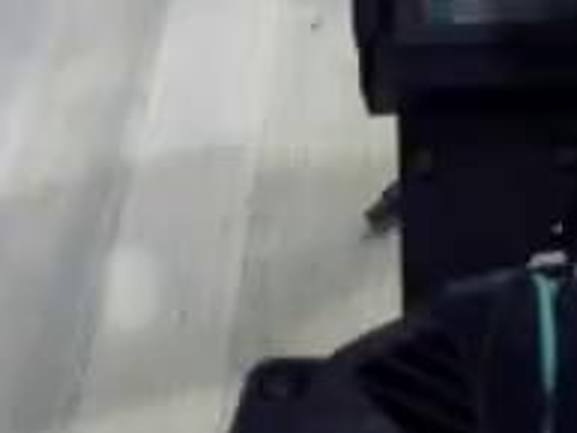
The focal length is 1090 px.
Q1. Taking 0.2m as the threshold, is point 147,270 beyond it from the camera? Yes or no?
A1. Yes.

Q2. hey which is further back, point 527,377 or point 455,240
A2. point 455,240

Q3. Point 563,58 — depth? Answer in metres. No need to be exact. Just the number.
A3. 0.21

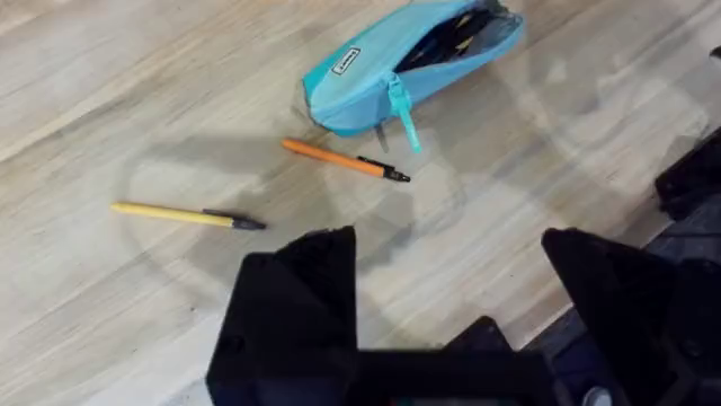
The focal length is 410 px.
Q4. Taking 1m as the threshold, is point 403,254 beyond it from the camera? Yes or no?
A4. No.

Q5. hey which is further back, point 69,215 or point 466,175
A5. point 466,175

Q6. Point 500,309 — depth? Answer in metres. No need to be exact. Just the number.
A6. 0.51

